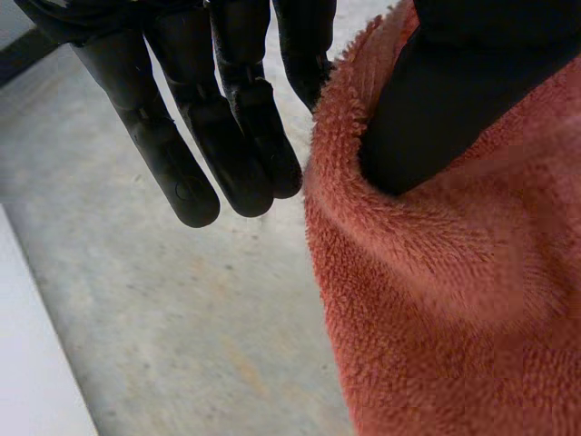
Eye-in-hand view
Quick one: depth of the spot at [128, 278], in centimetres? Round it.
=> 64cm
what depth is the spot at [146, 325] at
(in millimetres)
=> 581mm
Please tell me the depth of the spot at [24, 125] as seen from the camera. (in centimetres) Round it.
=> 96cm
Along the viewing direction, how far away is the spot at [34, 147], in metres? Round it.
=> 0.90m
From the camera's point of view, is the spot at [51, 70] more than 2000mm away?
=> no
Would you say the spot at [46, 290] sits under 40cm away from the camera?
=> no
